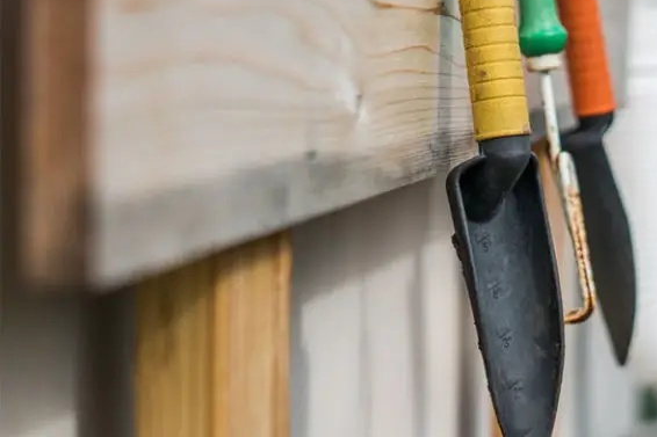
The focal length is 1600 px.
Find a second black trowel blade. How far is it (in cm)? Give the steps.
Pixel: (605, 232)
Opposite edges: (586, 118), (623, 364)
Apparent span = sqrt((623 - 586)^2 + (364 - 118)^2) = 249 px
Real span ≈ 15.2 cm
Depth = focal length * real span / apparent span = 1600 * 15.2 / 249 = 97.7 cm
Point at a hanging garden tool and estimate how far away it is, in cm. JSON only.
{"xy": [592, 131], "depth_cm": 98.6}
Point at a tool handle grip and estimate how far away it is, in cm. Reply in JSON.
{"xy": [488, 22], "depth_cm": 81.1}
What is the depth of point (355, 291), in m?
0.880
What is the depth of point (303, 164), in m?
0.702
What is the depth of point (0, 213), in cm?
63.5
